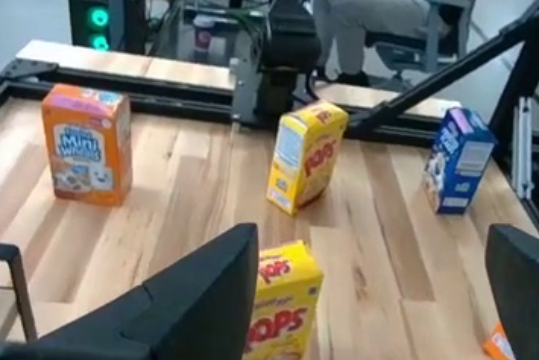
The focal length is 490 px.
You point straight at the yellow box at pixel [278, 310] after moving 2 in to the left and 7 in down.
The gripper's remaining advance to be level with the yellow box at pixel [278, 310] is 8 in.
